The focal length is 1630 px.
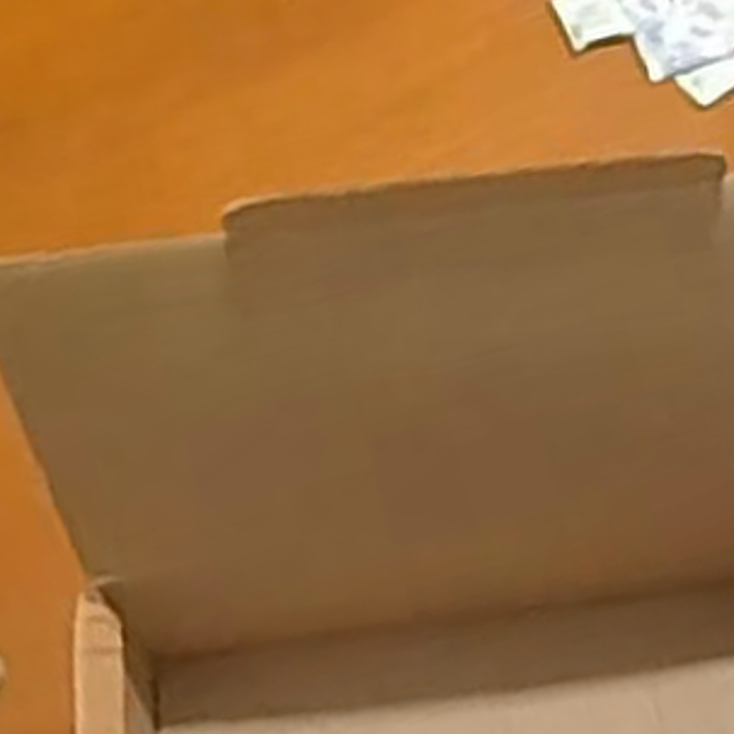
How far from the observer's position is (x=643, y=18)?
718 millimetres

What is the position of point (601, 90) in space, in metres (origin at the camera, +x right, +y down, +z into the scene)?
(0.103, -0.121, 0.710)

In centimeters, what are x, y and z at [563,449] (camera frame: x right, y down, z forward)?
(6.1, 2.6, 50.9)

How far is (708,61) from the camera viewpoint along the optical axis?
709 millimetres

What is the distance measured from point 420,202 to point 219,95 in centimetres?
33.1

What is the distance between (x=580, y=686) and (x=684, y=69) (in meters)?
0.279

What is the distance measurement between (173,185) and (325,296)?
0.965ft

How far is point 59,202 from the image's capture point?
2.384ft

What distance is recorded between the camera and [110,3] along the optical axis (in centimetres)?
76.3

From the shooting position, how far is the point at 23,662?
0.630 m

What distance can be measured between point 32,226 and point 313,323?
0.304m

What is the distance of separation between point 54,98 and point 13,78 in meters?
0.022

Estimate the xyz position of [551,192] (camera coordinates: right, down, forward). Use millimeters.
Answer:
(48, -46, 427)

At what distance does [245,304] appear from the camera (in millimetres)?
441

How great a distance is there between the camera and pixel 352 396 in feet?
1.564

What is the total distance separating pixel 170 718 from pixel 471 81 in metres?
0.299

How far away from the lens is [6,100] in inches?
29.49

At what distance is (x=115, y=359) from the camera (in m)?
0.454
